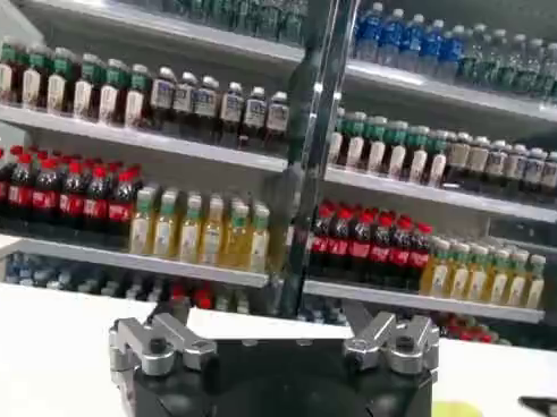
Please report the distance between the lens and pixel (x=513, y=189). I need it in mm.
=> around 1379 mm
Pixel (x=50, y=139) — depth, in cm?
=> around 128.5 cm
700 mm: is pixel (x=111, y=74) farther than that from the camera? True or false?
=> true
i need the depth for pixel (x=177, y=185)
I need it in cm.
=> around 136.4 cm
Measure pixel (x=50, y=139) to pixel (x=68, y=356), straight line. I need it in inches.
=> around 44.9 in
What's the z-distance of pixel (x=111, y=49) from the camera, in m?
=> around 1.280 m
